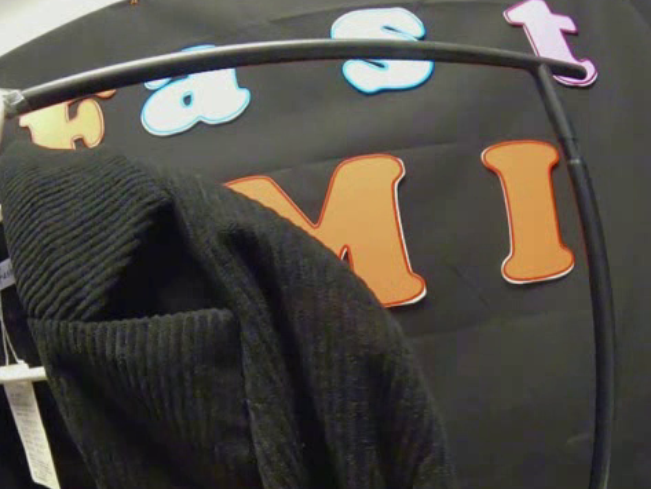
The spot at pixel (375, 391) is at a depth of 139 millimeters.
By my estimate, the spot at pixel (350, 54) is 268 millimeters from the camera.
The spot at pixel (114, 452) lies at a distance from the spot at pixel (339, 200) of about 762 millimeters.
The z-distance from the camera to the spot at pixel (555, 486) is 852 millimeters.
The additional distance from the camera to the spot at pixel (381, 287), beyond the spot at pixel (176, 61), is 631 millimeters.
